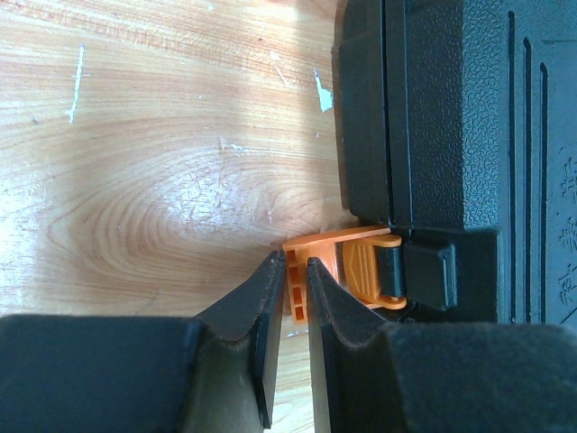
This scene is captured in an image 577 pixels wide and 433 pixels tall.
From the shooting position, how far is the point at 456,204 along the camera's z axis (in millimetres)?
114

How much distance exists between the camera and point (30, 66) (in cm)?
9.9

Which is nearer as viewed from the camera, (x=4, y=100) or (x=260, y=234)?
(x=4, y=100)

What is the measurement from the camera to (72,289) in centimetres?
11.2

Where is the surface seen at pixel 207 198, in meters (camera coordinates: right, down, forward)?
(-0.032, -0.008, 0.132)

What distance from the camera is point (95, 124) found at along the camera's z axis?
10.9cm

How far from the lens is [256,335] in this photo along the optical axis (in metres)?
0.073

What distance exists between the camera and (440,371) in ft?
0.101

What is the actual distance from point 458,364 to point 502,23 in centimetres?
11.4

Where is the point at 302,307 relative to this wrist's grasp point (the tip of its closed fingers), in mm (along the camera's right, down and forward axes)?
(4, 20, 5)

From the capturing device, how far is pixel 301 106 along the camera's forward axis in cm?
14.7

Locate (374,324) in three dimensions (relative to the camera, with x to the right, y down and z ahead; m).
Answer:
(0.018, 0.023, 0.078)

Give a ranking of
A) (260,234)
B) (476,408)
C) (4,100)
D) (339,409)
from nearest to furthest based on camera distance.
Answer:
1. (476,408)
2. (339,409)
3. (4,100)
4. (260,234)

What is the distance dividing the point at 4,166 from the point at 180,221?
5.3 cm

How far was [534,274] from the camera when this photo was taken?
0.133 meters

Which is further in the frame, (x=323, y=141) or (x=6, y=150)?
(x=323, y=141)

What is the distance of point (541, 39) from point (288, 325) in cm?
14.4

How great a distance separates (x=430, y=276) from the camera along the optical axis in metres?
0.133

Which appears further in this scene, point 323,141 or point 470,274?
point 323,141

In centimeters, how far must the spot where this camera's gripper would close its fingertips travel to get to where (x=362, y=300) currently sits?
3.8

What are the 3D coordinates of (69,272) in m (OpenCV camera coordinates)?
(-0.072, 0.017, 0.111)

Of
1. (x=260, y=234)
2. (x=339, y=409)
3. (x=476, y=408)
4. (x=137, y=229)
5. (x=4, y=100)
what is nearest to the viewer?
(x=476, y=408)

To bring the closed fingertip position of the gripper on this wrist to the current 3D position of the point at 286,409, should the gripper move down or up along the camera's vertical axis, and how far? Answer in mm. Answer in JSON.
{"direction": "down", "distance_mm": 72}

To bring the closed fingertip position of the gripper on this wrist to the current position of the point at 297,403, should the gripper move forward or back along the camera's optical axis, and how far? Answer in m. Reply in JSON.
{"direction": "forward", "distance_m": 0.019}

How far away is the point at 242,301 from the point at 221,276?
0.050 meters

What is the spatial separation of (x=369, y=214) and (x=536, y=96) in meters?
0.071

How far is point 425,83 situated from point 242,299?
0.293 feet
